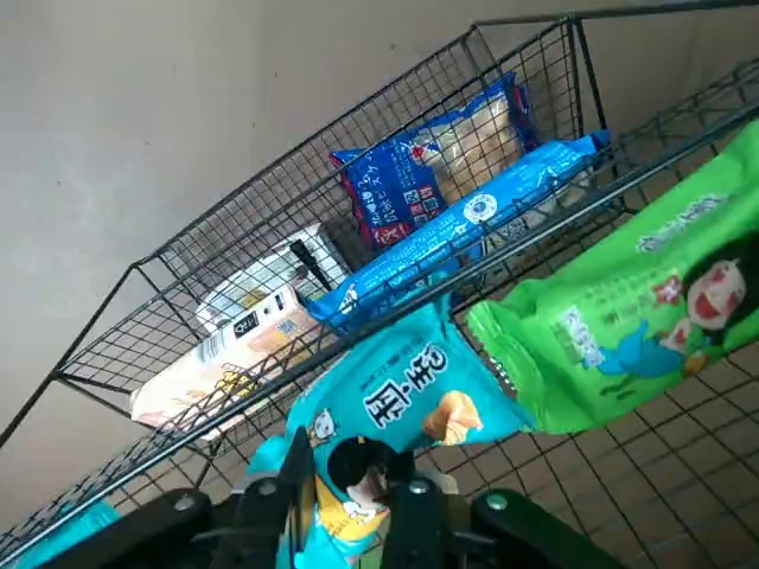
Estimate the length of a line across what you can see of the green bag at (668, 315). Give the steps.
True size: about 4.8 cm
Edges: (613, 232), (703, 368)
Apparent size = sqrt((703 - 613)^2 + (368 - 232)^2) = 163 px
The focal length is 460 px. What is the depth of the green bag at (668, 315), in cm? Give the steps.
Depth = focal length * true size / apparent size = 460 * 4.8 / 163 = 13.5 cm
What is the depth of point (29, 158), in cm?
48.4
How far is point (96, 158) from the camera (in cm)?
48.5
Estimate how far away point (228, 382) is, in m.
0.330
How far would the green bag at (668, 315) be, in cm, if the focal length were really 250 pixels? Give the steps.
Depth = focal length * true size / apparent size = 250 * 4.8 / 163 = 7.4 cm
